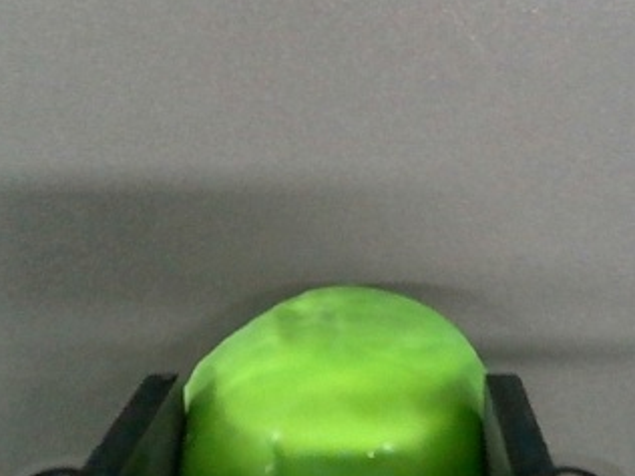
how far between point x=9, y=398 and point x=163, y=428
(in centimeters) Just about 8.3 centimeters.
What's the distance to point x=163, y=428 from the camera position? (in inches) Maybe 5.8 inches.
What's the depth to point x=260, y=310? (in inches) Estimated at 8.0 inches.
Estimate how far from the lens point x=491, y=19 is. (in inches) 7.2 inches, roughly.
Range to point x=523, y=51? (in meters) Approximately 0.185 meters.
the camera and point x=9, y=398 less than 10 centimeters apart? No.
